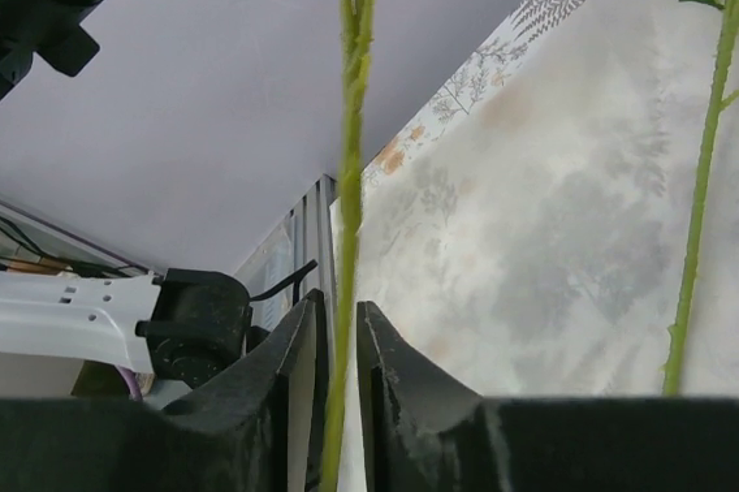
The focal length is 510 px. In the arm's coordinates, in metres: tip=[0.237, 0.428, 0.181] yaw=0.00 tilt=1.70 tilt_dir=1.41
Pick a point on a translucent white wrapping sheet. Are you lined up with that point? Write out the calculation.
Translucent white wrapping sheet: at (524, 227)
Where the gripper would land if it went straight down: (627, 488)
Offset right in the image ≈ 0.013 m, after correcting for the viewing angle (in raw pixels, the point is left of the landing spot)
Offset up in the image ≈ 0.167 m
Image right, in the arm's axes = (cos(yaw), sin(yaw)) = (cos(0.00), sin(0.00)) = (1.000, 0.000)
Image up, in the arm's axes = (-sin(yaw), cos(yaw)) = (0.000, 1.000)
Move = offset right × image right + offset up × image up = 0.013 × (1.000, 0.000) + 0.167 × (0.000, 1.000) = (0.013, 0.167) m
Goal = tip + move = (0.237, 0.428) + (0.013, 0.167) = (0.250, 0.595) m
Length of the move = √(0.013² + 0.167²) = 0.168 m
Lined up (within 0.02 m)? 0.168 ≥ 0.02, so no
